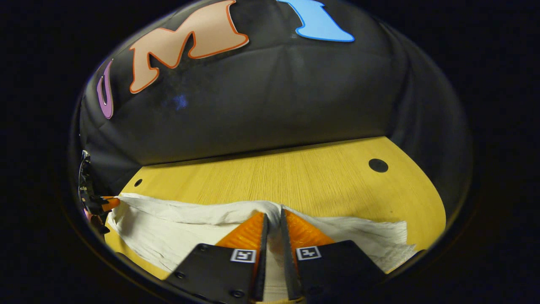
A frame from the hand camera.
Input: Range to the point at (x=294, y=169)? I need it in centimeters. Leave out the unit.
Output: 31.9
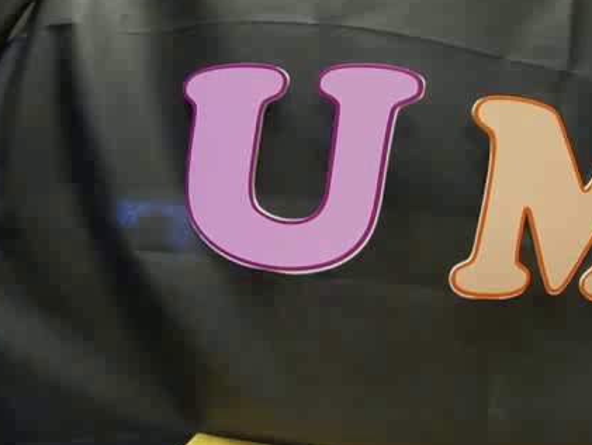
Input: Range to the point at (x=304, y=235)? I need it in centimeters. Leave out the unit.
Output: 57.9
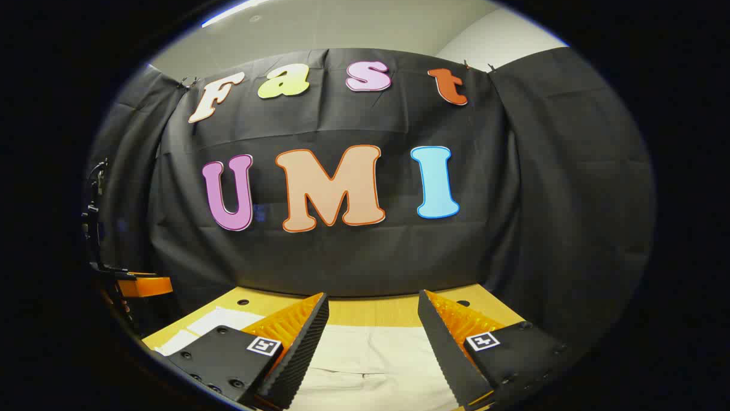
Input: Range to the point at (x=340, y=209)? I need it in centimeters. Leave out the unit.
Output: 63.9
